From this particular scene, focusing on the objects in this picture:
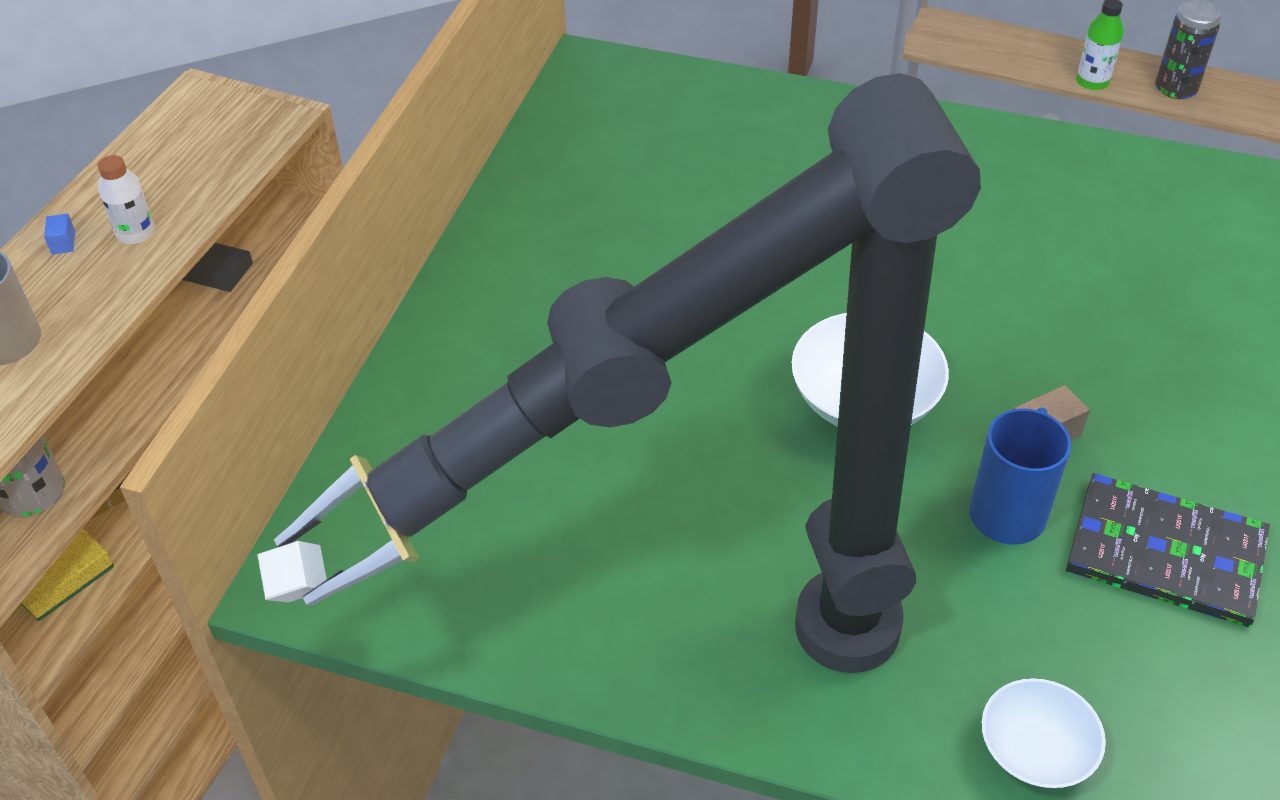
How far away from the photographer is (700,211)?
5.749 feet

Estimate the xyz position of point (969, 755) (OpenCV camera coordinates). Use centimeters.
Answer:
(28.8, 31.1, 127.2)

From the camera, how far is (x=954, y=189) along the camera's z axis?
0.911 metres

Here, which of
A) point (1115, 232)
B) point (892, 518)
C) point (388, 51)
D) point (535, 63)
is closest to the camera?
point (892, 518)

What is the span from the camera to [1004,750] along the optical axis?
1.268 metres

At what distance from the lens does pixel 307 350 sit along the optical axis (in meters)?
1.452

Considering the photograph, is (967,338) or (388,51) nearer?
(967,338)

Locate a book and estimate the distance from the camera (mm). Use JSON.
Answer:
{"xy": [1170, 549], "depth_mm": 1396}

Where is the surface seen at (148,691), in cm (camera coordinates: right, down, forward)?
(-70.8, 42.0, 209.7)

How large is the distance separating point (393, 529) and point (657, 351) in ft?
0.784

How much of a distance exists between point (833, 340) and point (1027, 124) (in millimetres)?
497

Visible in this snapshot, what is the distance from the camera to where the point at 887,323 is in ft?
3.315

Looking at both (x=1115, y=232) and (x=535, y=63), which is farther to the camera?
(x=535, y=63)

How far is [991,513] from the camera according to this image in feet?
4.598

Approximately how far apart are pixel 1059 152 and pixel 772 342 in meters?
0.497

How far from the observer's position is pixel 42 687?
5.690 feet

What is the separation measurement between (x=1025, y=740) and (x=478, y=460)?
56.7cm

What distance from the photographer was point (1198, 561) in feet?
4.549

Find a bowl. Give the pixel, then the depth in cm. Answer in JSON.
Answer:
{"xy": [1043, 733], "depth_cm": 128.1}
